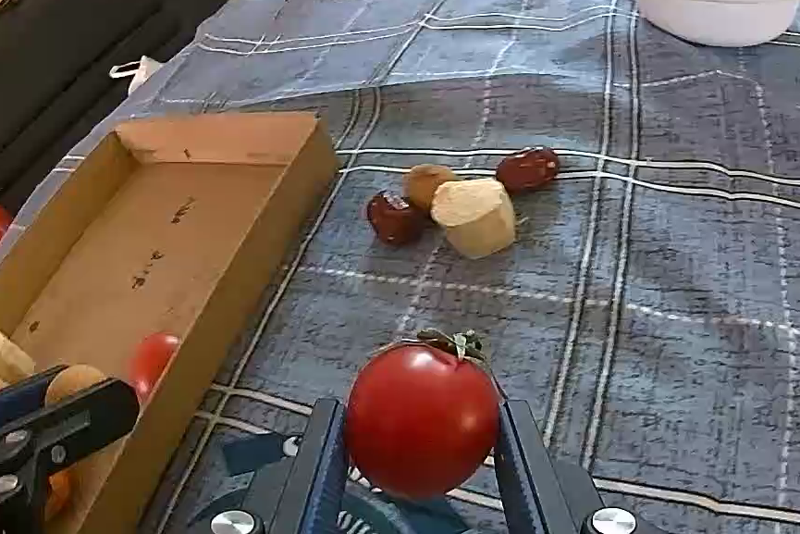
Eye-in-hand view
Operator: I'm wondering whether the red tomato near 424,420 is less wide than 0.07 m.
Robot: yes
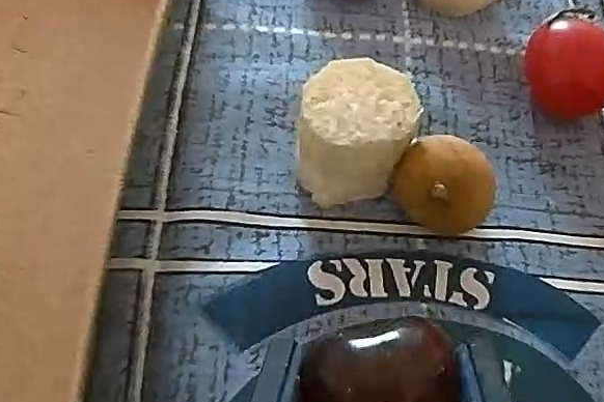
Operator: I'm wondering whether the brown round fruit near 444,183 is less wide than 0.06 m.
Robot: yes
